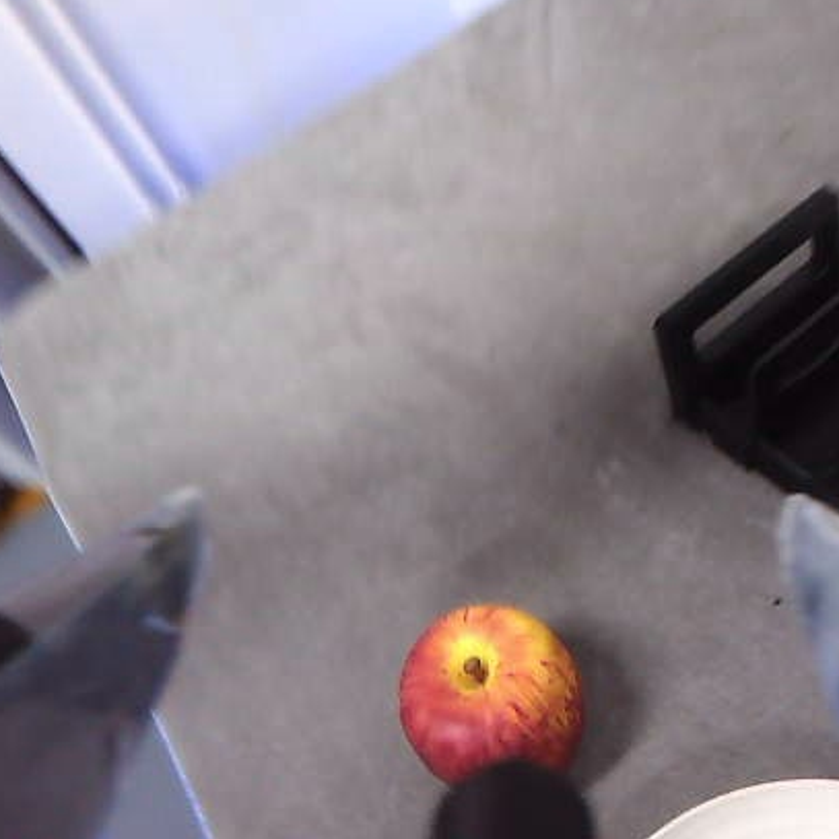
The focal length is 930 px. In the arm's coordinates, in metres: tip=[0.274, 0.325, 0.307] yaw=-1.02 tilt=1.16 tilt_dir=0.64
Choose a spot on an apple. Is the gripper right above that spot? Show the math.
Apple: pixel (489, 689)
Spot straight below the gripper: below the image
Gap right in the image: about -0.050 m
Gap up in the image: about 0.080 m
Image right, in the arm's axes = (cos(yaw), sin(yaw)) = (cos(-1.02), sin(-1.02)) = (0.523, -0.852)
Image up, in the arm's axes = (-sin(yaw), cos(yaw)) = (0.852, 0.523)
Move = gap right * image right + gap up * image up = -0.050 * (0.523, -0.852) + 0.080 * (0.852, 0.523) = (0.042, 0.084) m
Goal = tip + move = (0.274, 0.325) + (0.042, 0.084) = (0.316, 0.409) m
Distance to move = sqrt(0.042^2 + 0.084^2) = 0.094 m
Lined up (within 0.02 m)? 0.094 >= 0.02, so no
